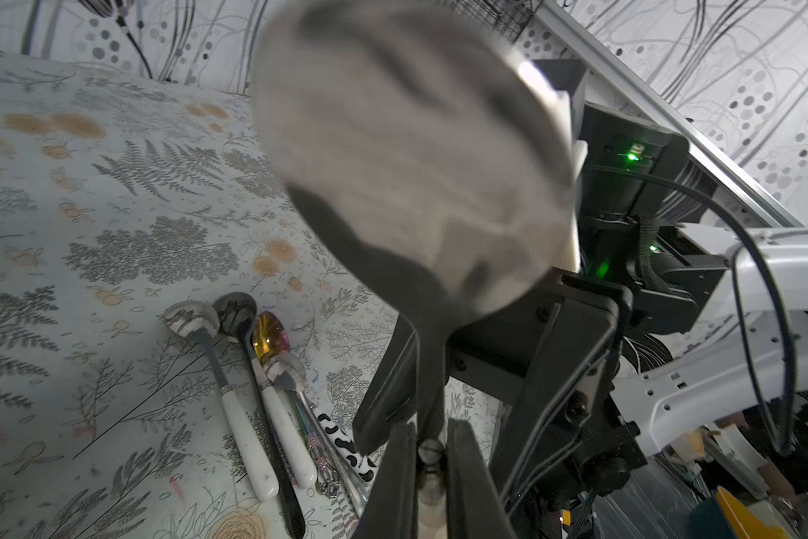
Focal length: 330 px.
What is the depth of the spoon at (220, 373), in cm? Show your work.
Physical span ≈ 17.1 cm
Opposite edges: (182, 301), (277, 481)
Span in the image = √((277 - 182)² + (481 - 301)²) = 204 px
Depth = focal length · physical span / span in the image = 330 · 17.1 / 204 = 27.7 cm
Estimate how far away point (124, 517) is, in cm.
19.2
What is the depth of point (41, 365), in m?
0.213
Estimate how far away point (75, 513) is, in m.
0.182
